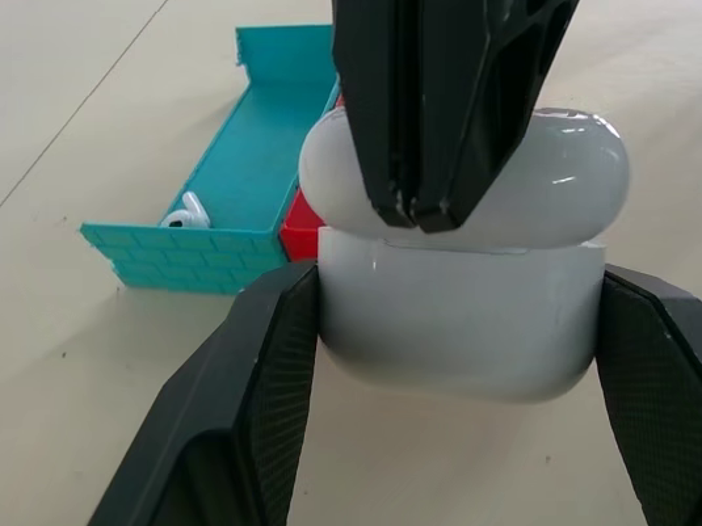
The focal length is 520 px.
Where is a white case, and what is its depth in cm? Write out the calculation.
Position in the image: (459, 323)
Opposite edges: (318, 255), (604, 255)
Size in pixels = 604 - 318 = 286 px
Actual size: about 5.0 cm
Depth = focal length * actual size / size in pixels = 520 * 5.0 / 286 = 9.1 cm
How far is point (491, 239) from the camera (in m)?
0.082
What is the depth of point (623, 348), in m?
0.083
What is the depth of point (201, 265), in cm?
23.8
